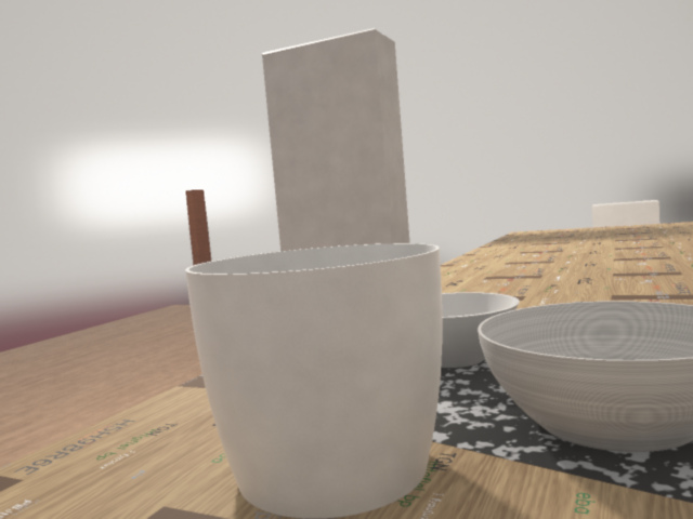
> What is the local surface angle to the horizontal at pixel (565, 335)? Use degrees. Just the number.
67
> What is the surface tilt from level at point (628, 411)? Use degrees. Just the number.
61
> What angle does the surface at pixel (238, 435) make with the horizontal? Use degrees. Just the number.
81
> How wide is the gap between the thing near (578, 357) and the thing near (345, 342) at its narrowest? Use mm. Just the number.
31
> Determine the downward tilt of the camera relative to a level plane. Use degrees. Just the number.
5
